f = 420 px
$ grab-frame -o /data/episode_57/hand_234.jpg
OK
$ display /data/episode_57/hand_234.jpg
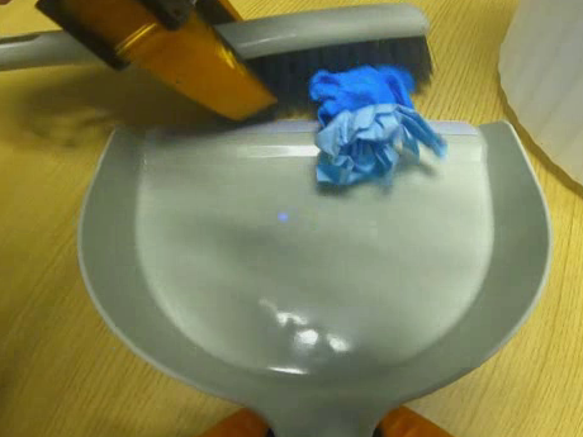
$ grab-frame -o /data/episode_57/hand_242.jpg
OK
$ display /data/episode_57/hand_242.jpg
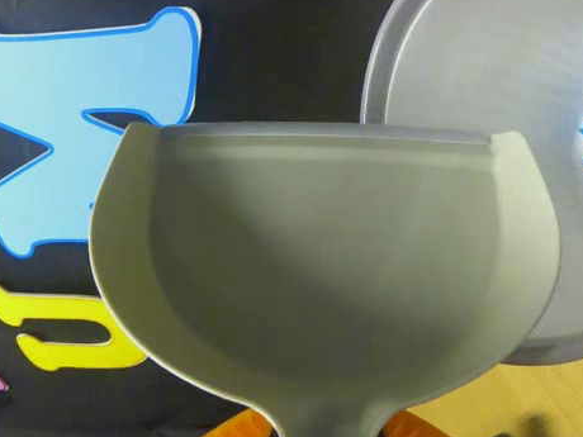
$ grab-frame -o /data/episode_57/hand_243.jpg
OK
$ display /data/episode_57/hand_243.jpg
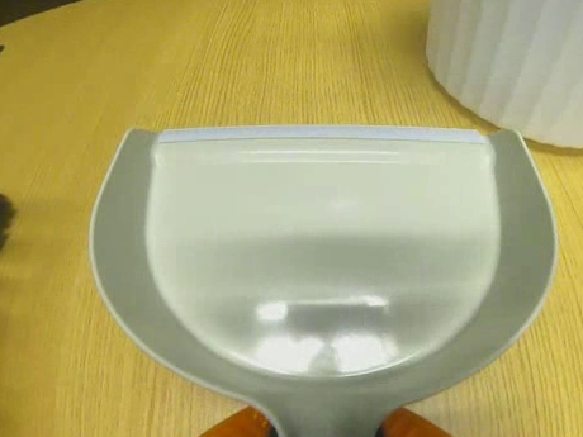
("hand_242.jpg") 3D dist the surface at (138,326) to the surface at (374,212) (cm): 10
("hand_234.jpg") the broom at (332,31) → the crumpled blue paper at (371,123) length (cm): 6
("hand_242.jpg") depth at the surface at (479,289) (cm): 14
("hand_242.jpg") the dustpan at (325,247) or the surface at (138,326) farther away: dustpan at (325,247)
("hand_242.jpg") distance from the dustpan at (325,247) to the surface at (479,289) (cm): 6
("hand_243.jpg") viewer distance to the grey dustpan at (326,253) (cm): 18
